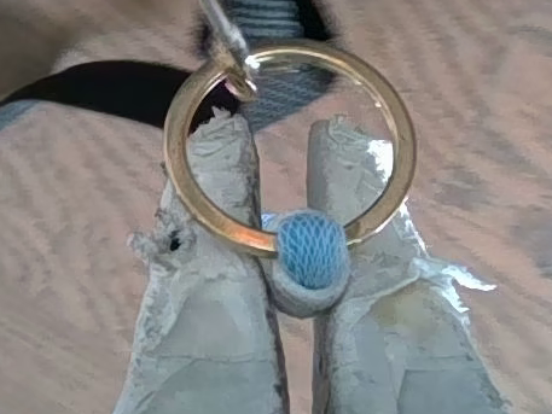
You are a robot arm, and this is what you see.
Subtracting the depth of the surface at x=410, y=40 from that of the surface at x=40, y=301 gives 9.8 centimetres.
The surface at x=28, y=188 has a depth from the camera of 34.9 centimetres.
The photo places the surface at x=434, y=92 at a depth of 27.6 centimetres.
Along the optical axis, the surface at x=71, y=330 is offset behind the surface at x=155, y=9 by 7.2 centimetres.
The estimated depth of the surface at x=518, y=5 from the camera is 25.8 centimetres.
The real-world distance between the surface at x=71, y=330 and the surface at x=410, y=40 is approximately 21.0 centimetres.
